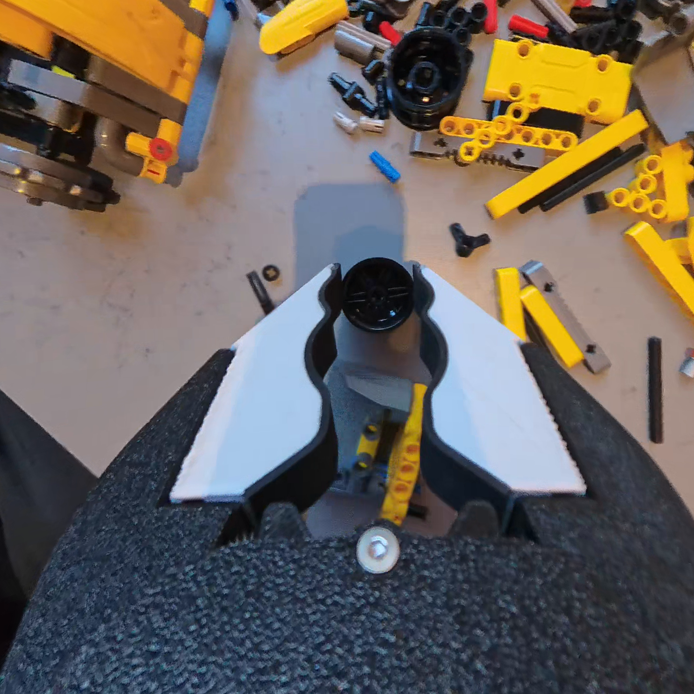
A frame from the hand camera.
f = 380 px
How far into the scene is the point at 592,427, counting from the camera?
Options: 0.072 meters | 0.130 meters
0.072 meters
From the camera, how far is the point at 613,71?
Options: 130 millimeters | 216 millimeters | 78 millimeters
130 millimeters
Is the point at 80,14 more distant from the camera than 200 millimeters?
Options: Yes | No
No
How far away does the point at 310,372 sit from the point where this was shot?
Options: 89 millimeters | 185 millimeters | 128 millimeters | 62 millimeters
89 millimeters
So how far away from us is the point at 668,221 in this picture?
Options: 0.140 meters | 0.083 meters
0.140 meters
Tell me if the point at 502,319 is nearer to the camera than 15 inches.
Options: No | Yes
Yes
